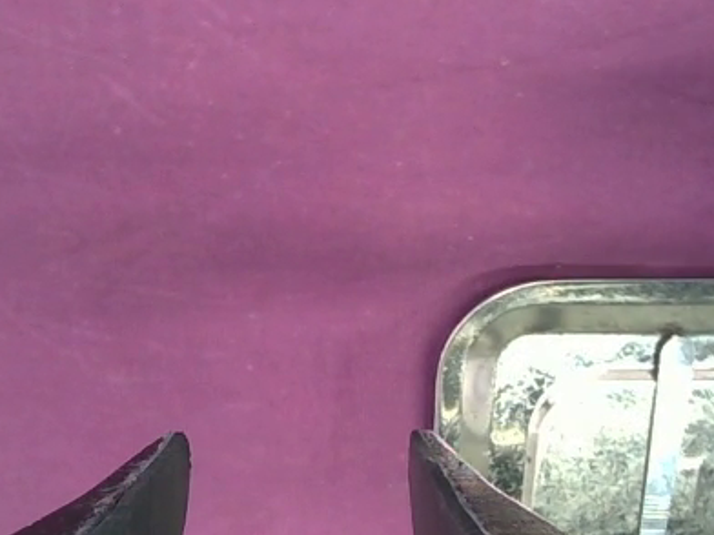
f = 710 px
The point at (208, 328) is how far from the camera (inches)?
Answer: 9.3 inches
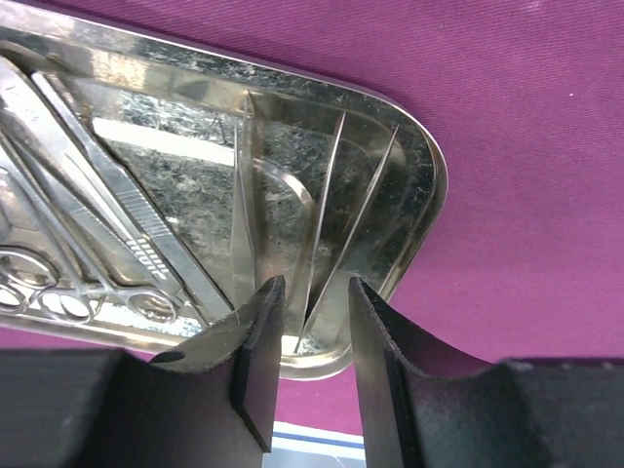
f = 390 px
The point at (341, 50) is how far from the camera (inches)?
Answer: 4.0 inches
